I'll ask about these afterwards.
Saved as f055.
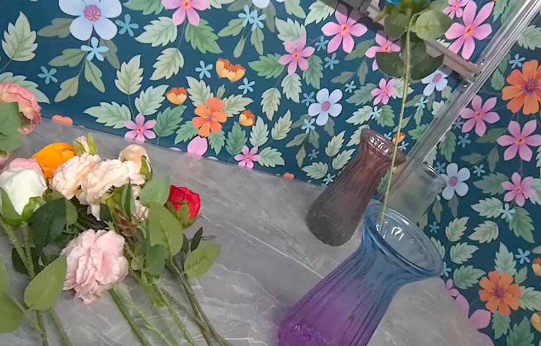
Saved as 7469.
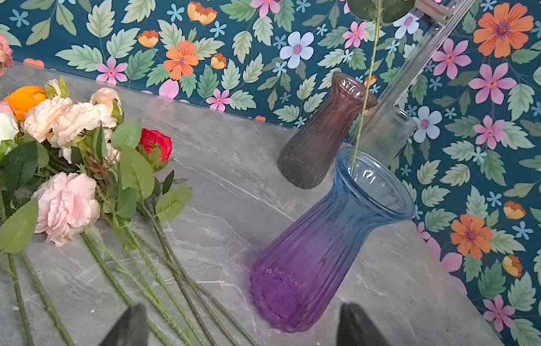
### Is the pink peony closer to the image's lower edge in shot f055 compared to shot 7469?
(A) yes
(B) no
(A) yes

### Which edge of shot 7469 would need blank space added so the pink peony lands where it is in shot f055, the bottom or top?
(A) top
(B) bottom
(A) top

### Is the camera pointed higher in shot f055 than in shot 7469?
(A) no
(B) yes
(B) yes

